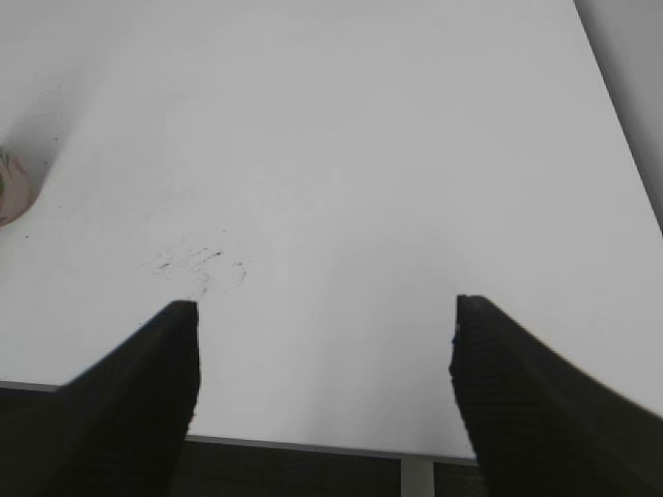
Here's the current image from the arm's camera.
Laterally, the bottle @ (17,197) lies away from the gripper tips by 252 mm to the left.
The estimated depth of the bottle @ (17,197) from the camera is 423 mm.
